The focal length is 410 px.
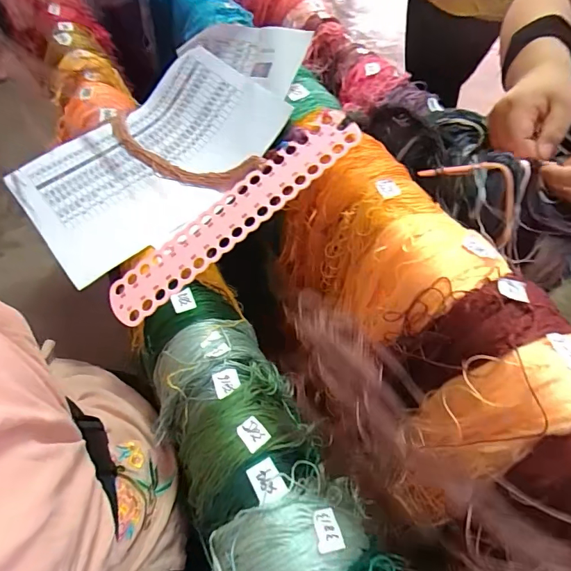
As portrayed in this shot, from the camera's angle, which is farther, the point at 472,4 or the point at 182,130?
the point at 472,4

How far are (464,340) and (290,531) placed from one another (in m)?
0.17

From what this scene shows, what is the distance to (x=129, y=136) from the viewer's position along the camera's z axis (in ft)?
1.69

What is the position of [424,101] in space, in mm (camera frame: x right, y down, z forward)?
(184, -245, 549)

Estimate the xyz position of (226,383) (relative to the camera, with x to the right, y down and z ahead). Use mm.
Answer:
(-49, 81, 342)

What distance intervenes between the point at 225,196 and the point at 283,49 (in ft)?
0.59

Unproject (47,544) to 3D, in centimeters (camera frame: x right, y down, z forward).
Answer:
(-12.4, 13.6, 21.6)

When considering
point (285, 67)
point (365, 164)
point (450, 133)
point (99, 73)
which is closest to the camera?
point (365, 164)

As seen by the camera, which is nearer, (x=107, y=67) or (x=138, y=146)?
(x=138, y=146)

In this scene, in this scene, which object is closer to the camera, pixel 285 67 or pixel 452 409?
pixel 452 409

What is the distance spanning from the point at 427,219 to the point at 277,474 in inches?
9.20

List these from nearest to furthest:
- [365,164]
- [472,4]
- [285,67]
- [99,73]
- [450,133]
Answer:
[365,164] < [285,67] < [450,133] < [99,73] < [472,4]

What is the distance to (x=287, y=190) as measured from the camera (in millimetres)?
402

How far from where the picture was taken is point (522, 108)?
0.43 m

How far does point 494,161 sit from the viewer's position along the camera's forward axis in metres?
0.35

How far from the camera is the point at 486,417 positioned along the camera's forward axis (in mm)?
282

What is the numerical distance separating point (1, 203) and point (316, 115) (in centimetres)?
190.0

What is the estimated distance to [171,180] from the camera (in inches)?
18.74

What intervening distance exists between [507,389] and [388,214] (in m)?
0.17

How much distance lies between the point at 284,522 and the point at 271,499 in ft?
0.06

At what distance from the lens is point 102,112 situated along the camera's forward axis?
1.834 ft

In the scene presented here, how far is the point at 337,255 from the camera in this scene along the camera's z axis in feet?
1.40

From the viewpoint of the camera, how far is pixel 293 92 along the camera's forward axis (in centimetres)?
45.3
